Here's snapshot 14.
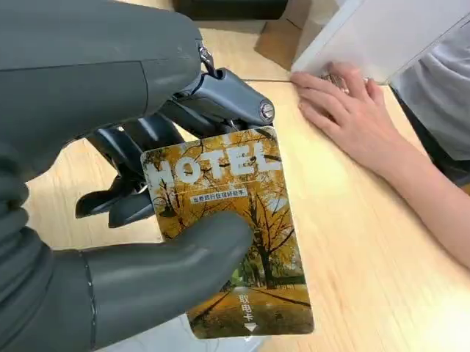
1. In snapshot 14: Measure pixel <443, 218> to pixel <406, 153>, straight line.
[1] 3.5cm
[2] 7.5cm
2
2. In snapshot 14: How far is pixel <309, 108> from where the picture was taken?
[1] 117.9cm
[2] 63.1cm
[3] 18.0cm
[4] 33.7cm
4
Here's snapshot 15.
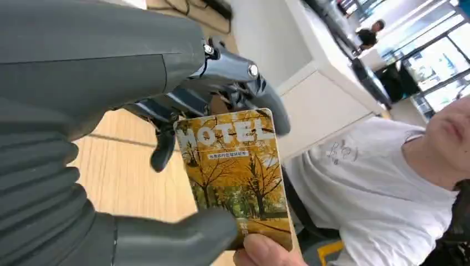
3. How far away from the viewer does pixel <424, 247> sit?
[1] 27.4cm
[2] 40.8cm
2
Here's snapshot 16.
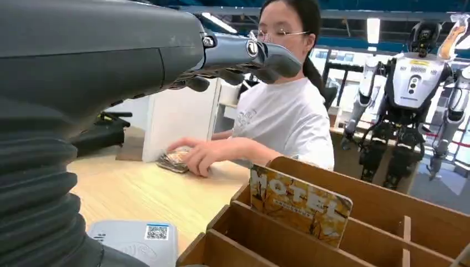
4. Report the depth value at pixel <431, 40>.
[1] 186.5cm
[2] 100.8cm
2
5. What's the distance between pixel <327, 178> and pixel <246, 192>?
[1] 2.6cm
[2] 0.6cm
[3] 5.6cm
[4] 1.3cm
3
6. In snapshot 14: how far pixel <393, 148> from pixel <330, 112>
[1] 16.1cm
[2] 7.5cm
2
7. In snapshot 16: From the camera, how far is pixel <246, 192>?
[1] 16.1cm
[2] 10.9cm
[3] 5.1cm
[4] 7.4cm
1
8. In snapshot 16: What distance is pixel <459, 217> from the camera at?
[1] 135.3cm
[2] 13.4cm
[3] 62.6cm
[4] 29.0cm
2
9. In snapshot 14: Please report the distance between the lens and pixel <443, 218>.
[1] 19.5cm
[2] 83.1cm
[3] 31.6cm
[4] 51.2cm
3
